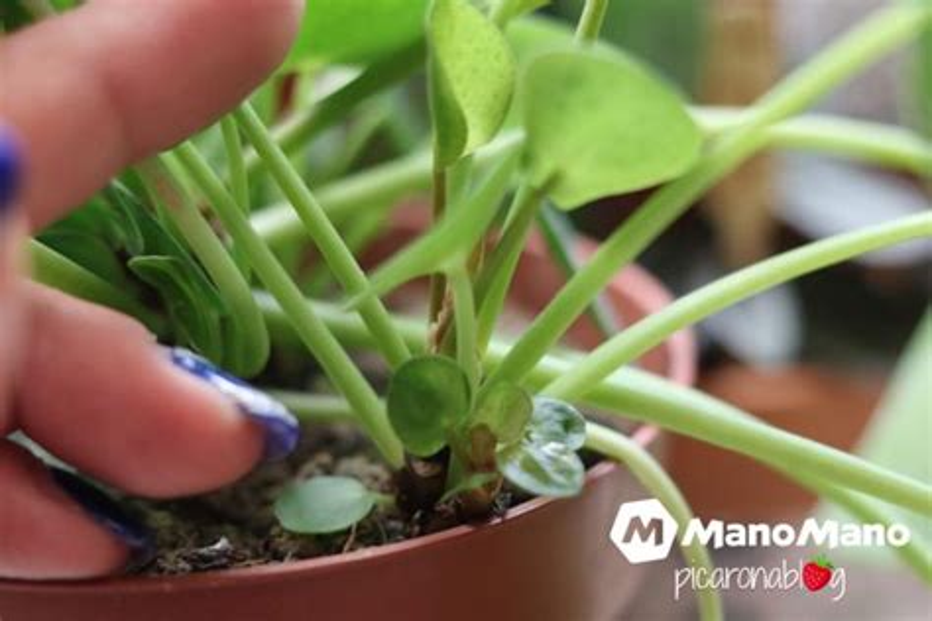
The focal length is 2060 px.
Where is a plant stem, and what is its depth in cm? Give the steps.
Position in the image: (295, 309)
Endpoints: (185, 144), (402, 462)
Span in pixels = √((402 - 185)² + (462 - 144)²) = 385 px
Physical span ≈ 3.9 cm
Distance = focal length × physical span / span in pixels = 2060 × 3.9 / 385 = 20.9 cm
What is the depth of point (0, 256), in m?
0.15
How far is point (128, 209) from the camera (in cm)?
21.1
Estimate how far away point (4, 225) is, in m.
0.15
